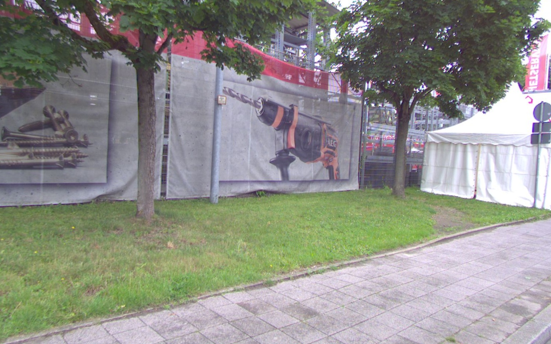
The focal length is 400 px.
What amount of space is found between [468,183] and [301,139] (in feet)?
22.0

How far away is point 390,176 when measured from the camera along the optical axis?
17254 mm

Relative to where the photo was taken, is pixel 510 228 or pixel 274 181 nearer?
pixel 510 228

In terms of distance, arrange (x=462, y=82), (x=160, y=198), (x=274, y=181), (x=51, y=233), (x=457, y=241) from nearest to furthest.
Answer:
(x=51, y=233) → (x=457, y=241) → (x=160, y=198) → (x=462, y=82) → (x=274, y=181)

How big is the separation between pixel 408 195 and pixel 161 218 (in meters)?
8.57

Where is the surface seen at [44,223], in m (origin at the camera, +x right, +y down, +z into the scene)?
(-3.46, 0.74, 5.66)

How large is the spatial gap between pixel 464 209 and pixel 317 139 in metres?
4.60

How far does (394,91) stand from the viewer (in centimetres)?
1247

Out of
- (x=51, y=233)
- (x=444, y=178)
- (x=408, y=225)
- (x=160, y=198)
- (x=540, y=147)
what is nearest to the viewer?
(x=51, y=233)

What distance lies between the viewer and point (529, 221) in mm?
10536

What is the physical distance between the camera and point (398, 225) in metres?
8.04

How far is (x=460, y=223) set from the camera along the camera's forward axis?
917 cm

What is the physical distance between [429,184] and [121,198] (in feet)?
39.4

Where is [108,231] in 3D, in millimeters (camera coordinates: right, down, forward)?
(-2490, 858, 5726)

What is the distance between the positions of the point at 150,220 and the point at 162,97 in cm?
354

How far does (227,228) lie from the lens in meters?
6.70

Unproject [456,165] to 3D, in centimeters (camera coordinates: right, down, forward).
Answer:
(662, -22, 1525)

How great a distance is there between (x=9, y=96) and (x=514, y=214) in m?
11.8

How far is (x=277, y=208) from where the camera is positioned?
8892mm

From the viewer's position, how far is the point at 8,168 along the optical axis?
692 cm

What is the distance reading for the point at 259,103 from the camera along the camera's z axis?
11.1 m

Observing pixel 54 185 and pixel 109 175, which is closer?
pixel 54 185

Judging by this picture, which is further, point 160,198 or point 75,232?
point 160,198
